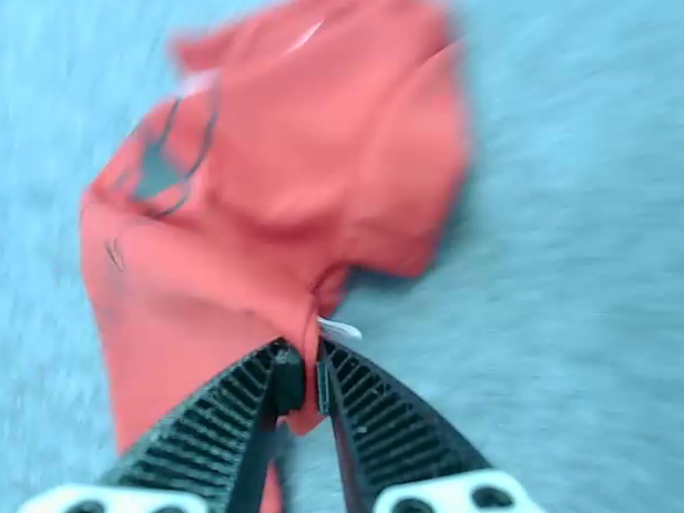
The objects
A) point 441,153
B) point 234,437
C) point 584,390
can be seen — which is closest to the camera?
point 234,437

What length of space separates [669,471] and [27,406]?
0.331 meters

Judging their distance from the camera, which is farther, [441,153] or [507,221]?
[507,221]

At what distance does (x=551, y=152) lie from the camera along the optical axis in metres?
0.251

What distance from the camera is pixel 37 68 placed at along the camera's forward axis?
0.937 feet

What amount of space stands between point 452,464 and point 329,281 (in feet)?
0.477

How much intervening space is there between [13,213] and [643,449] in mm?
351

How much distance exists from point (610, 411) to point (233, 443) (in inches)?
8.50

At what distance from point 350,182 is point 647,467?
19.3 cm

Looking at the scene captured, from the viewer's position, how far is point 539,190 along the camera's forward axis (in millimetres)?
251

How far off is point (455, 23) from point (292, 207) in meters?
0.138

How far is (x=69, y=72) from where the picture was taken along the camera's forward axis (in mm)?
283

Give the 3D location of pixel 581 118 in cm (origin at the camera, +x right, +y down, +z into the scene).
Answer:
(11.7, -6.8, 25.0)

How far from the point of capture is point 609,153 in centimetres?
24.8

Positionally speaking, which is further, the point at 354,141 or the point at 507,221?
the point at 507,221

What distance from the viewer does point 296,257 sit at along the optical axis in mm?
211

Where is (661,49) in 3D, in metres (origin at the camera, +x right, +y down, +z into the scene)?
(0.155, -0.101, 0.247)

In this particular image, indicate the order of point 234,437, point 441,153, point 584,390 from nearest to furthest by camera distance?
point 234,437 → point 441,153 → point 584,390

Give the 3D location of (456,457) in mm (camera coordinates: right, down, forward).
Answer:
(19, 33, 83)

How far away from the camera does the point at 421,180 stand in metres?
0.198

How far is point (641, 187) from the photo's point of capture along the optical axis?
0.807 ft

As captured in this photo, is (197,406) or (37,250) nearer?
(197,406)

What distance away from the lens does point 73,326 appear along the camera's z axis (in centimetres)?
27.8
